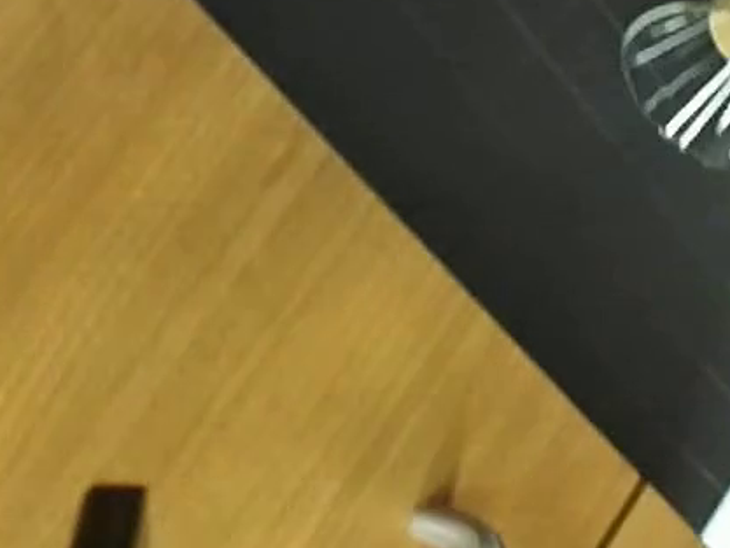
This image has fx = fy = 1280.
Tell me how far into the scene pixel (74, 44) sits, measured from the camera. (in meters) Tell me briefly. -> Pixel (74, 44) sits 0.266 m from the camera.
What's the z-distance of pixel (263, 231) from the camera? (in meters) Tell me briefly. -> The depth of pixel (263, 231) is 0.290 m.
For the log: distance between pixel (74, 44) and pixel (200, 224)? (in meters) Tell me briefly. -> Taking depth into account, pixel (74, 44) and pixel (200, 224) are 0.046 m apart.
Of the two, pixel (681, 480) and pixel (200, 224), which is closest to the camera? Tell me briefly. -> Of pixel (681, 480) and pixel (200, 224), the one in front from the camera's view is pixel (200, 224).
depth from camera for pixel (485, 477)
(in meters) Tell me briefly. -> Pixel (485, 477) appears at a camera distance of 0.325 m.
